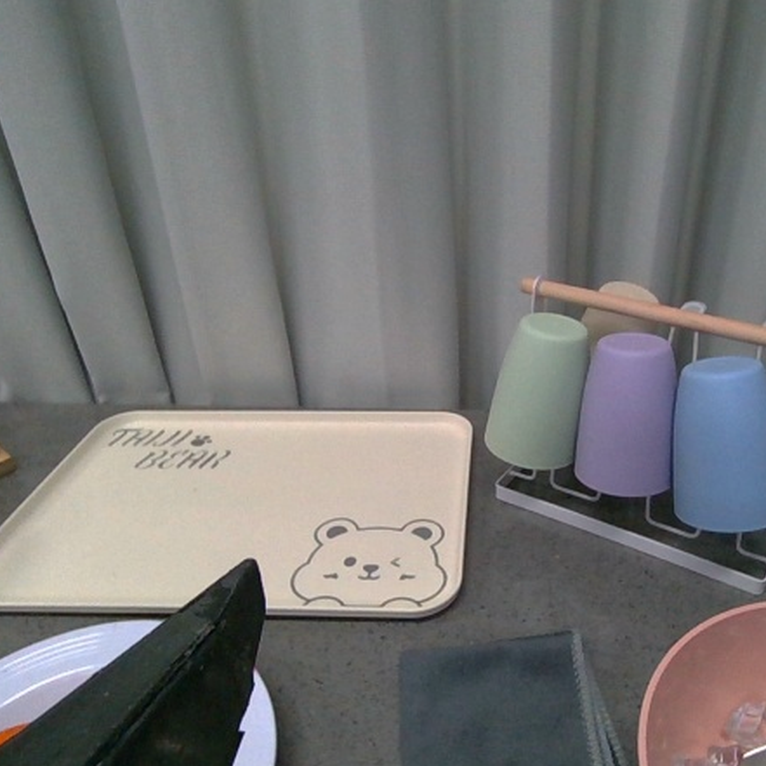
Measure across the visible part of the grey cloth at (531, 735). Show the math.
Actual span ≈ 12.4 cm
Edge pixels: (400, 752), (612, 725)
Apparent span = √((612 - 400)² + (752 - 725)²) = 214 px
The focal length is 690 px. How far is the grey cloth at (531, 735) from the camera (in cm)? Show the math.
Depth = focal length × actual span / apparent span = 690 × 12.4 / 214 = 40.0 cm
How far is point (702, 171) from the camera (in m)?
0.657
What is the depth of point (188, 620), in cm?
8.4
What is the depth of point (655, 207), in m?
0.642
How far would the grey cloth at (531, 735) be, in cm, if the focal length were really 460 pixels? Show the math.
Depth = focal length × actual span / apparent span = 460 × 12.4 / 214 = 26.7 cm
